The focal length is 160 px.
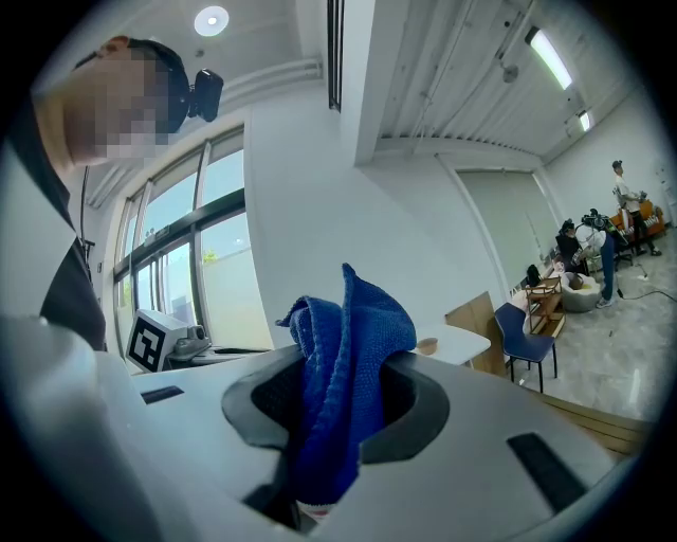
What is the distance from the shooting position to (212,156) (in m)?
1.930

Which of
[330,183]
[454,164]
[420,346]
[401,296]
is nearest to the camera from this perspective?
[420,346]

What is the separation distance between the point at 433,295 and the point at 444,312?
0.196 meters

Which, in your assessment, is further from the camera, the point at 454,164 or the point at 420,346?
the point at 454,164

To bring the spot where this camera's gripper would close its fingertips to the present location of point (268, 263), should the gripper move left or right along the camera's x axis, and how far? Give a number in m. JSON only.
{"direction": "left", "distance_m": 0.582}

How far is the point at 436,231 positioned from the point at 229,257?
2.185 metres

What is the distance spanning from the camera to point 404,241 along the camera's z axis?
1.343 metres

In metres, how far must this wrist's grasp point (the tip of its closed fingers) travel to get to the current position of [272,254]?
1.301

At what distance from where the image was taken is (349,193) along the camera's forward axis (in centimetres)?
141.5

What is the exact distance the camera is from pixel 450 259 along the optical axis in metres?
1.331

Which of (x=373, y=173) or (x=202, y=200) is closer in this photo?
(x=373, y=173)

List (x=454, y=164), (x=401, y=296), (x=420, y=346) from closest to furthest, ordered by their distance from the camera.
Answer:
1. (x=420, y=346)
2. (x=401, y=296)
3. (x=454, y=164)

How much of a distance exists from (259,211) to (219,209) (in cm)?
74.2

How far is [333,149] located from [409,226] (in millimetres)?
1166

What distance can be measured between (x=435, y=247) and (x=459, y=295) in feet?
1.686

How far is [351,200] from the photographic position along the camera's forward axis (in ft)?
4.594

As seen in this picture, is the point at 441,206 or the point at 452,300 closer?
the point at 452,300

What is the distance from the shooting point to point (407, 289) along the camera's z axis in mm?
1263

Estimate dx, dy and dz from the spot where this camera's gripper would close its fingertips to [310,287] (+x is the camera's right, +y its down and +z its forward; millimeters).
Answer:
(-218, 110, 1131)

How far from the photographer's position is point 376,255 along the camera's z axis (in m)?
1.307

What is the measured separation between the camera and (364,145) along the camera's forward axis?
1237mm

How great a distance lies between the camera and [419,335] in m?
0.957

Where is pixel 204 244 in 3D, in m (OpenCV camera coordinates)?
(-1.653, -0.280, 1.612)

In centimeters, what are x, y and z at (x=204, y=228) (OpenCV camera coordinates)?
(-170.7, -49.1, 164.5)

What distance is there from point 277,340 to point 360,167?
69.97 inches

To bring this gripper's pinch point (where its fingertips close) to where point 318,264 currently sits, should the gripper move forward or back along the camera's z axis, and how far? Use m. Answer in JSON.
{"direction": "forward", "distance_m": 1.168}

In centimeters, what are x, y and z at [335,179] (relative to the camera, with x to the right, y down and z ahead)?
(-3.1, -85.1, 144.1)
